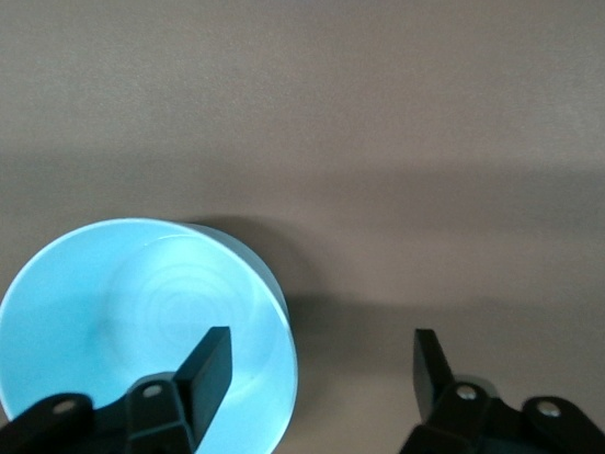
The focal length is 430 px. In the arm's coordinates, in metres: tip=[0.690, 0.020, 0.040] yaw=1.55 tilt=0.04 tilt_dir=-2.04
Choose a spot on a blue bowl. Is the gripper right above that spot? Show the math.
Blue bowl: pixel (132, 322)
Going straight down, the gripper lands at: (333, 306)
Offset right in the image ≈ -0.100 m
Offset up in the image ≈ -0.007 m
Image right, in the arm's axes = (cos(yaw), sin(yaw)) = (cos(1.55), sin(1.55)) = (0.021, 1.000)
Image up, in the arm's axes = (-sin(yaw), cos(yaw)) = (-1.000, 0.021)
Move = offset right · image right + offset up · image up = -0.100 · (0.021, 1.000) + (-0.007) · (-1.000, 0.021) = (0.005, -0.100) m
Goal = tip + move = (0.690, 0.020) + (0.005, -0.100) = (0.695, -0.080) m
Distance to move = √(0.005² + (-0.100)²) = 0.100 m
Lined up (within 0.02 m)? 0.100 ≥ 0.02, so no
